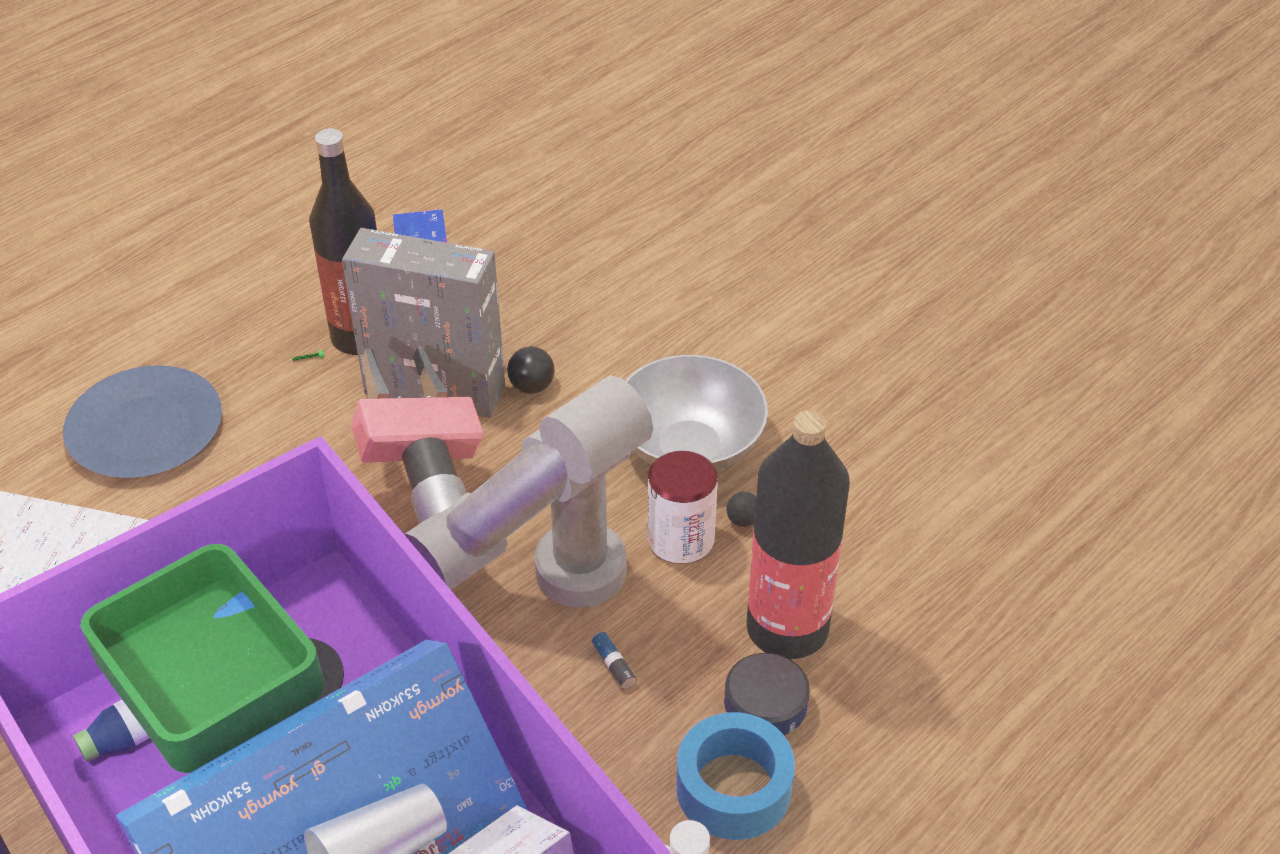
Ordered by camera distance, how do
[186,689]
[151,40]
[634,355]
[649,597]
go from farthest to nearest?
[151,40] > [634,355] > [649,597] > [186,689]

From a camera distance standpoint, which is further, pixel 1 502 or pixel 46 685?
pixel 1 502

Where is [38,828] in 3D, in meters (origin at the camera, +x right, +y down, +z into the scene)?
(-0.577, 0.385, 1.602)

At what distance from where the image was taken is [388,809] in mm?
1447

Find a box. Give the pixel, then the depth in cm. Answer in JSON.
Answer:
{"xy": [340, 767], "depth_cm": 147.7}

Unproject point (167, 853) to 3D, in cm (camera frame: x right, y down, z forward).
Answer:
(-39.8, 36.0, 140.9)

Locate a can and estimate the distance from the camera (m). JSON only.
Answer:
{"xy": [682, 506], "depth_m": 1.753}

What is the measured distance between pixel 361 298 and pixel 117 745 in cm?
56.0

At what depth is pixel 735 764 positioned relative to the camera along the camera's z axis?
1.652m

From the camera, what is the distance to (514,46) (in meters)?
2.516

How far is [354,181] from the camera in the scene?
2290 millimetres

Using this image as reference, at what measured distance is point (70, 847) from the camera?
142.9 cm

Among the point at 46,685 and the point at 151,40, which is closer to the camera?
the point at 46,685

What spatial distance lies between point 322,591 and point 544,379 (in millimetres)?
373

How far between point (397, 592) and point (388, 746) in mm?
244

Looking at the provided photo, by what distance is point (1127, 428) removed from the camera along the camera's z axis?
6.462 feet

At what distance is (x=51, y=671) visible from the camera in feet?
5.492

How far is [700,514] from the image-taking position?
177.0 centimetres

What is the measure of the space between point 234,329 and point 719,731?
2.797 ft
